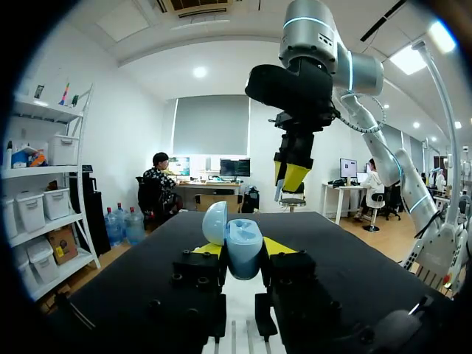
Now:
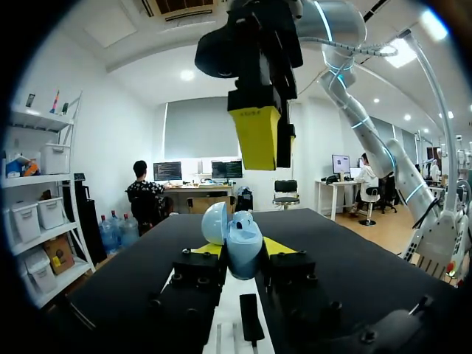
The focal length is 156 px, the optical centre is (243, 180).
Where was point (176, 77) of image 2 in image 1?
[188, 73]
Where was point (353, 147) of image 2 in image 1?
[361, 151]
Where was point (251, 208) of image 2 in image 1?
[257, 207]
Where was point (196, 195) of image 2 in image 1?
[203, 192]
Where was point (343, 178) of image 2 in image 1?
[349, 183]
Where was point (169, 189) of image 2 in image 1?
[178, 184]
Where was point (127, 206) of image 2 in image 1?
[134, 199]
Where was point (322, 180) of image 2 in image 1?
[329, 183]
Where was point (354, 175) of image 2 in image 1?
[360, 180]
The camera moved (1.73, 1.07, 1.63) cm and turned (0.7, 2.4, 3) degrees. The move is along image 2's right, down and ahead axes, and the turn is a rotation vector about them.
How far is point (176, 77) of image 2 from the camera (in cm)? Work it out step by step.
In image 1: (188, 73)
Lens distortion: too large to triangulate
Estimated depth ≈ 190.5 cm
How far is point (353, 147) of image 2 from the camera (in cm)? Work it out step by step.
In image 1: (361, 151)
Lens distortion: too large to triangulate
Estimated depth ≈ 282.1 cm
